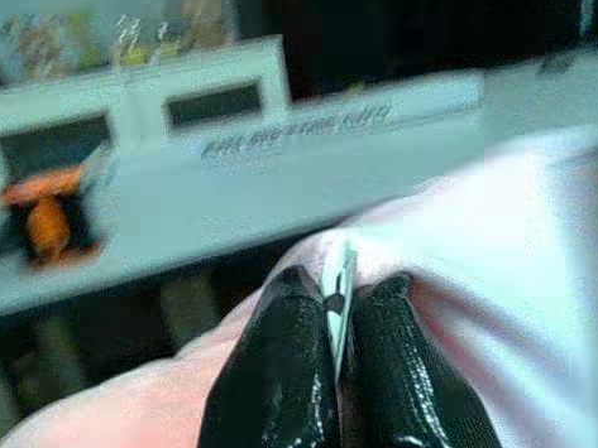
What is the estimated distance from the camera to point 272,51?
1.060m

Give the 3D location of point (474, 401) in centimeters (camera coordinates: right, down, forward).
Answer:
(2.3, 2.3, 6.6)

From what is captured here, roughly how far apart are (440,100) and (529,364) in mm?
826

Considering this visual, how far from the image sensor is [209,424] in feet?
0.207

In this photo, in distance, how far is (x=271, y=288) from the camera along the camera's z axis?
0.281 feet

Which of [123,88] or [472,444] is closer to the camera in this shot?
[472,444]

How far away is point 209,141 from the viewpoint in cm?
82.2

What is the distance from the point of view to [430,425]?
61 millimetres

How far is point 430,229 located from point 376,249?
0.066ft

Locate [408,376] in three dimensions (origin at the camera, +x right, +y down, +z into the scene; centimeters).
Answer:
(1.4, 2.0, 6.6)

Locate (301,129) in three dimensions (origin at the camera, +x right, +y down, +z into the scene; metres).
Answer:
(0.004, -0.154, 0.842)

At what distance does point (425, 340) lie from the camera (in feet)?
0.237

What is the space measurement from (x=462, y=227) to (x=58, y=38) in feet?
3.822

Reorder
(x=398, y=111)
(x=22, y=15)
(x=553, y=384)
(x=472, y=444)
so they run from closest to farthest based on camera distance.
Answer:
(x=472, y=444)
(x=553, y=384)
(x=398, y=111)
(x=22, y=15)

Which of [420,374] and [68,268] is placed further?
[68,268]

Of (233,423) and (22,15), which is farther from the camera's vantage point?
(22,15)

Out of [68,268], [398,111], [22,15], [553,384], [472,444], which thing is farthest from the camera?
[22,15]

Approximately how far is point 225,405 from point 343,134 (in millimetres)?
803

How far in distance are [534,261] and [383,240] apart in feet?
0.140

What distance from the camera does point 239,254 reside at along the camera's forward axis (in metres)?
0.472

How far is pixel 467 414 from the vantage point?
0.064 metres

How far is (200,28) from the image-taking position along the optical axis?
1.196 metres

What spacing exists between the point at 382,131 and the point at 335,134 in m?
0.076
